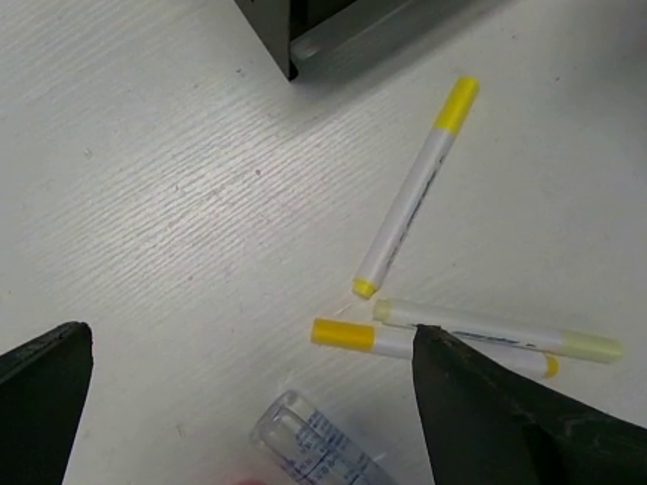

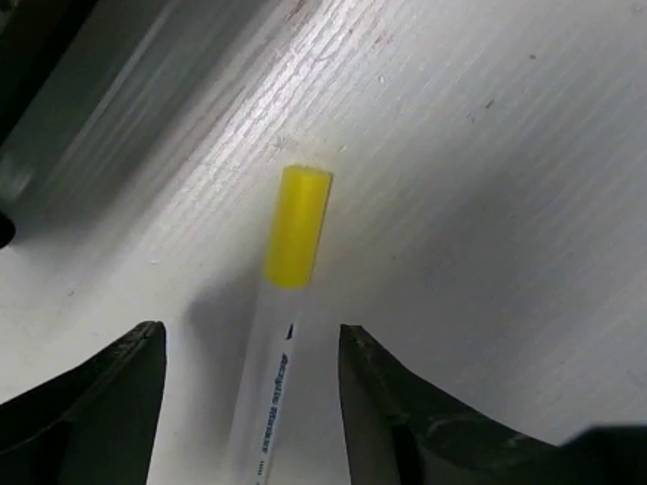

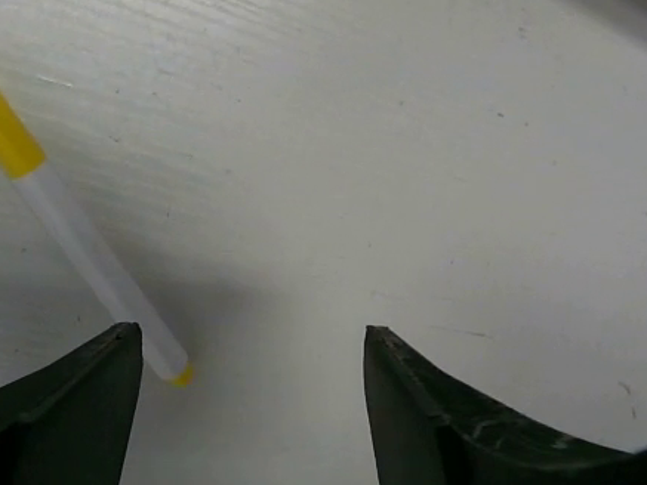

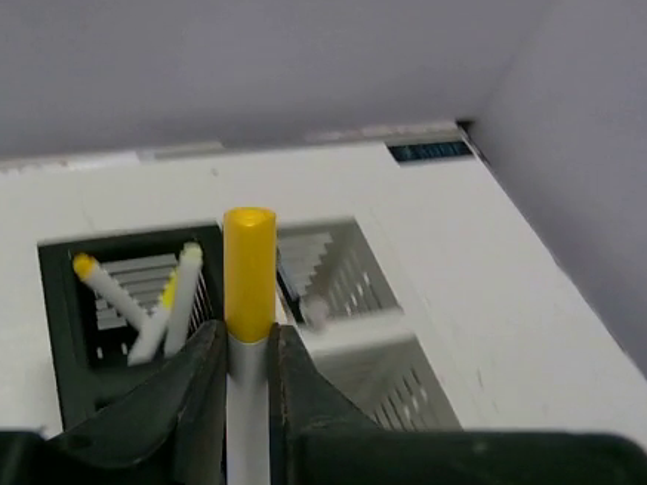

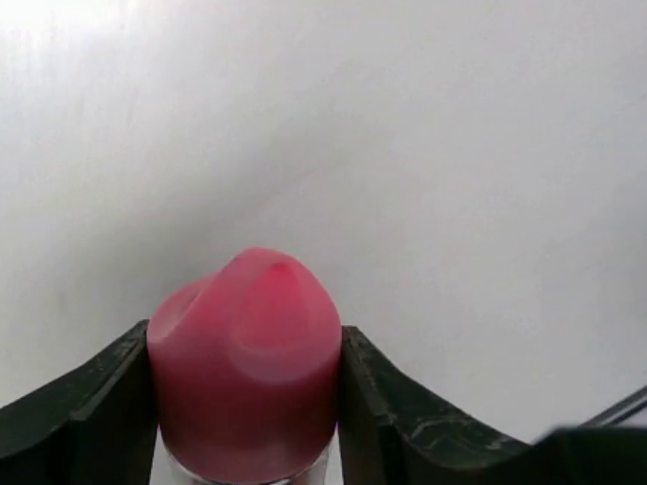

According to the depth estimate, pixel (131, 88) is 0.23 m from the camera.
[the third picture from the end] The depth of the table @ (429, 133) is 0.23 m.
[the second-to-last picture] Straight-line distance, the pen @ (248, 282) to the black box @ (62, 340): 0.19 m.
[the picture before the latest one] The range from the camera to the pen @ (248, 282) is 0.14 m.
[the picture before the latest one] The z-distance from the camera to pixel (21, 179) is 0.50 m.
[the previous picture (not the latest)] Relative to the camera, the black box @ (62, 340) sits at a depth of 0.28 m.
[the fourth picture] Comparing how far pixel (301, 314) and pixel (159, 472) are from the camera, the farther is pixel (301, 314).
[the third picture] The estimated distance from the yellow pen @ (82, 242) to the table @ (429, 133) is 0.13 m.
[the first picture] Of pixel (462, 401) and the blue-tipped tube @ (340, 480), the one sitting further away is the blue-tipped tube @ (340, 480).
